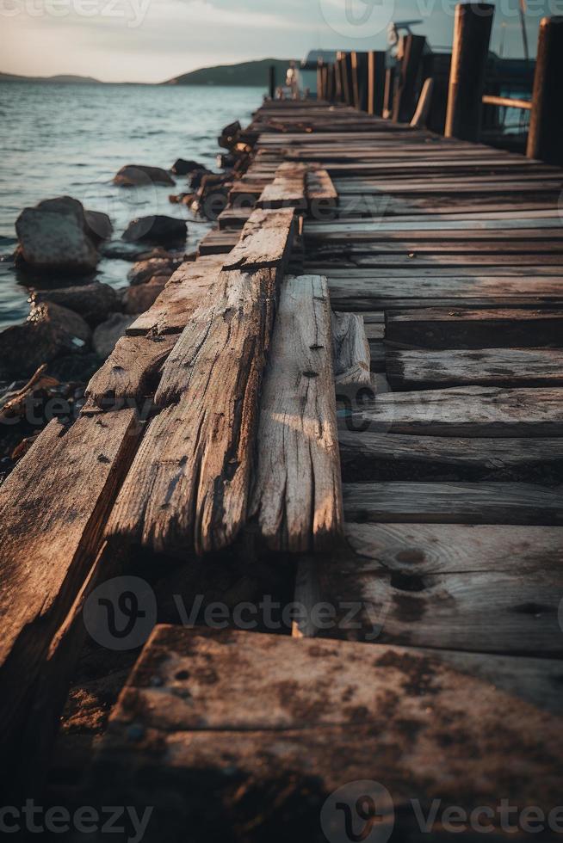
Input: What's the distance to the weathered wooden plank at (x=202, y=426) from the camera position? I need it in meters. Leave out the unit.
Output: 2.01
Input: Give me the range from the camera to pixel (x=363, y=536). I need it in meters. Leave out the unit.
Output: 1.91
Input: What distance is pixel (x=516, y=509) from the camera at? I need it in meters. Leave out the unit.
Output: 2.00
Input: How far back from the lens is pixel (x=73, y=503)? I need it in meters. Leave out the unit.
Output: 1.95
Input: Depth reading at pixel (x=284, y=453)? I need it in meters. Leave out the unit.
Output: 1.98
